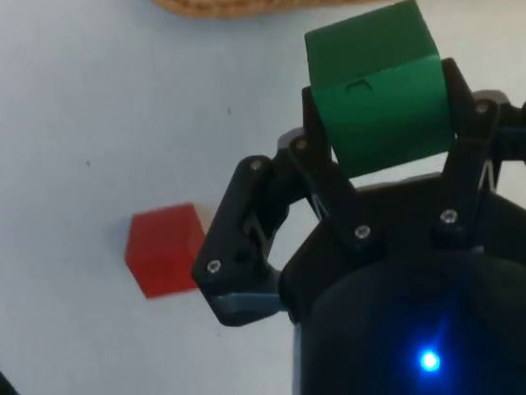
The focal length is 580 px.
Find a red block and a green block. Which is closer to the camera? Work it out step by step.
Red block: at (166, 236), depth ≈ 44.4 cm
Green block: at (383, 103), depth ≈ 19.2 cm
Depths: 19.2 < 44.4
Closer: green block
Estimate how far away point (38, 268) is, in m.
0.499
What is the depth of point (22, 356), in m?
0.569
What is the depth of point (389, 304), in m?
0.113
